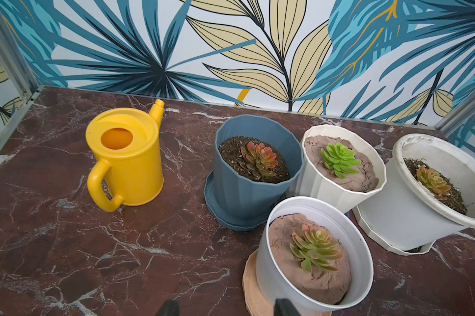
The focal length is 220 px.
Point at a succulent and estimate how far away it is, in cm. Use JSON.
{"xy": [315, 247], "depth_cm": 26.6}
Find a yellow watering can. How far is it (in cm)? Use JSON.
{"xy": [122, 133], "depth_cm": 32.3}
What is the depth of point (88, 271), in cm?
31.5
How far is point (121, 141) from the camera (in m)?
0.329
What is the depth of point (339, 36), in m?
0.508
